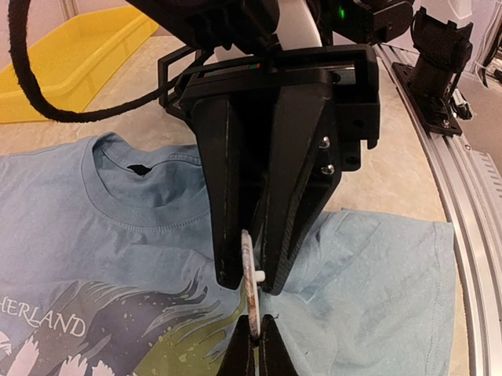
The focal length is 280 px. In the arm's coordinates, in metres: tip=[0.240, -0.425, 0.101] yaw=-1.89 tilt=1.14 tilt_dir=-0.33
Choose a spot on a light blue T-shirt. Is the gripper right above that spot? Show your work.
Light blue T-shirt: pixel (110, 290)
Where the gripper would land: (255, 325)
Error right in the picture ≈ -0.104 m
Error up in the picture ≈ 0.035 m
Picture right, in the arm's axes = (cos(yaw), sin(yaw)) = (cos(-1.89), sin(-1.89)) = (-0.314, -0.949)
Picture up, in the arm's axes = (-sin(yaw), cos(yaw)) = (0.949, -0.314)
Move = error right * picture right + error up * picture up = -0.104 * (-0.314, -0.949) + 0.035 * (0.949, -0.314) = (0.066, 0.088) m
New position = tip + move = (0.240, -0.425) + (0.066, 0.088) = (0.306, -0.337) m
Distance to move = sqrt(0.066^2 + 0.088^2) = 0.110 m
Lined up (within 0.02 m)? 0.110 >= 0.02, so no
